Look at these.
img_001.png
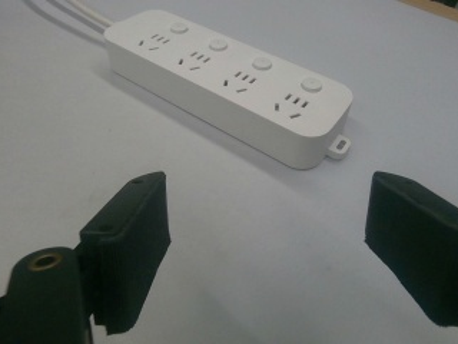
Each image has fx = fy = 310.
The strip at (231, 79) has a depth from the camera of 22 centimeters.
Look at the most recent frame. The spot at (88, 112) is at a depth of 24 centimeters.
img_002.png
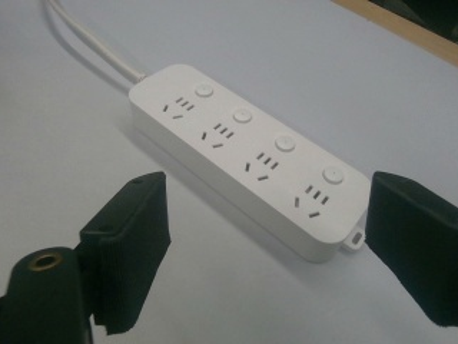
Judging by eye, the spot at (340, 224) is 20 centimeters from the camera.
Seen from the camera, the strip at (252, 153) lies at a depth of 23 centimeters.
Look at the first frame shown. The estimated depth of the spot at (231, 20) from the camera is 34 centimeters.
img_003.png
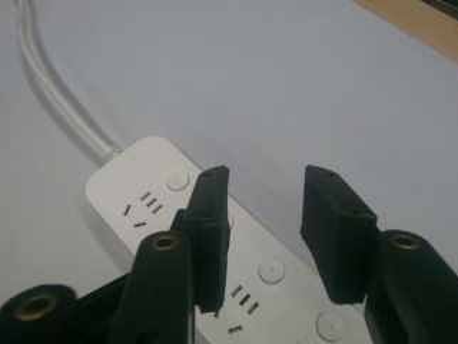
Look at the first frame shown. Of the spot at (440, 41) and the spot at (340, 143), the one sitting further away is the spot at (440, 41).
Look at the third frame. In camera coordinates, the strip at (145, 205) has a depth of 20 centimeters.
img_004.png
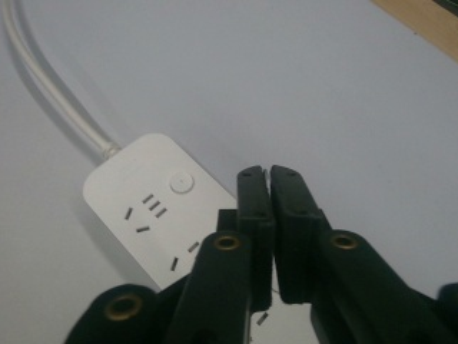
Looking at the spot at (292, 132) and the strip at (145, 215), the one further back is the spot at (292, 132).
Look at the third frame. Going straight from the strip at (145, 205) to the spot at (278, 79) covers 18 centimeters.
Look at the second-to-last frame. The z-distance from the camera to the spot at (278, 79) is 30 centimeters.
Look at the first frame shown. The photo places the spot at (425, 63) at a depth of 31 centimeters.
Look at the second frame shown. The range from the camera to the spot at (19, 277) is 6 centimeters.
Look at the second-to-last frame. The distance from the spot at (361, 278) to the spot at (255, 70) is 26 centimeters.
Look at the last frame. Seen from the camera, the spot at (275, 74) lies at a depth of 29 centimeters.
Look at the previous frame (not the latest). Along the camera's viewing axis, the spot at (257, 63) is 31 centimeters out.
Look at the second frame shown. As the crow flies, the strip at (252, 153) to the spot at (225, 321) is 11 centimeters.
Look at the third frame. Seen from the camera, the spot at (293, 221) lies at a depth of 23 centimeters.
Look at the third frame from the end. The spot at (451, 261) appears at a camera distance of 7 centimeters.
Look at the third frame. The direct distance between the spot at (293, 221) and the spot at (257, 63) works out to 17 centimeters.
